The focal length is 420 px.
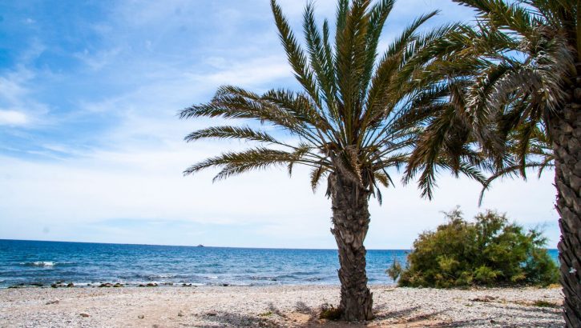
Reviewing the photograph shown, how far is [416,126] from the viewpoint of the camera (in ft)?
33.0

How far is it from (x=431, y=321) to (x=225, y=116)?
22.4 ft

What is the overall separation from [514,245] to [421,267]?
3.70 m

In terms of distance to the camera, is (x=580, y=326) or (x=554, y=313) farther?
(x=554, y=313)

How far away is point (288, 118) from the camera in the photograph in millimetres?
9195

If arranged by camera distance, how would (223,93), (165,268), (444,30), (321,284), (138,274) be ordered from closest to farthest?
1. (444,30)
2. (223,93)
3. (321,284)
4. (138,274)
5. (165,268)

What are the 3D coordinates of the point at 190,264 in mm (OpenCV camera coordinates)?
(-11421, 11467, 47438)

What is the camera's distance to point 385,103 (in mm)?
9047

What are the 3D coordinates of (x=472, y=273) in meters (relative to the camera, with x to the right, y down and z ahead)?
(7.08, 4.26, 16.19)

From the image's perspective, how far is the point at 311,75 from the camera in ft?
31.1

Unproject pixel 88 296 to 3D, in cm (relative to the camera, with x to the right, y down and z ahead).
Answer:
(-761, 500, 1568)

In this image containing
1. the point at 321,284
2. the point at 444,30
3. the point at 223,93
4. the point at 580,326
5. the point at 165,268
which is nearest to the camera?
the point at 580,326

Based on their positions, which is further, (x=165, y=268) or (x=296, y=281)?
(x=165, y=268)

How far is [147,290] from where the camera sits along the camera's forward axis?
19.2m

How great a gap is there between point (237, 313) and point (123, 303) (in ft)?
12.3

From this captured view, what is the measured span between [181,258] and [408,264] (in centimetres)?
4713

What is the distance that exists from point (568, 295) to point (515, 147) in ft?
14.5

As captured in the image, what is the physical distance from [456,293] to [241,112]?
973 cm

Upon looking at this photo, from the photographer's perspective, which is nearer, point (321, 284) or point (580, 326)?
point (580, 326)

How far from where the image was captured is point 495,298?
12.4 m

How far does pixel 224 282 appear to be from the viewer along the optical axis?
28297 mm

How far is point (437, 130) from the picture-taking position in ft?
24.2

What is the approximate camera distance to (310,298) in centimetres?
1355
